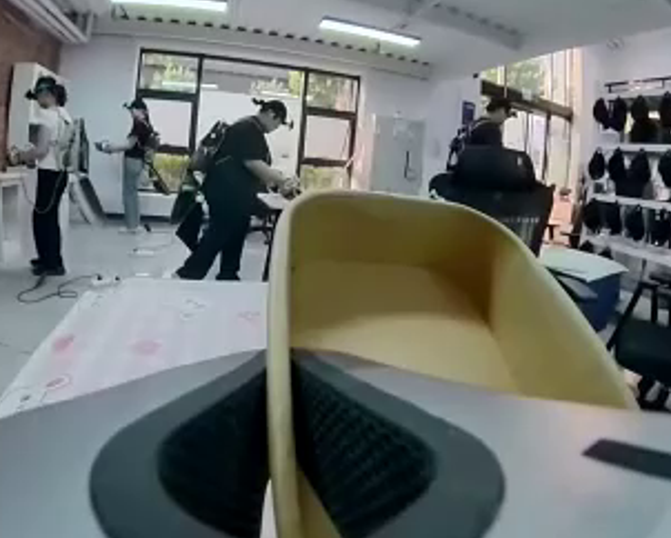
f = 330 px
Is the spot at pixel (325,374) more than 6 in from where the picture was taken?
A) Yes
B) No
B)
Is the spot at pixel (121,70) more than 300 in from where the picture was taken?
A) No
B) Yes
A)
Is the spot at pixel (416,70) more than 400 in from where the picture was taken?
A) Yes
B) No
B)
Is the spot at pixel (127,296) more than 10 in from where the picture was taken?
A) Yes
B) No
A)
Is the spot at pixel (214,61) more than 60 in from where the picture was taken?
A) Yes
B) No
A)
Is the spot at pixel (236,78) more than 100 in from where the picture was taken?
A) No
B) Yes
B)
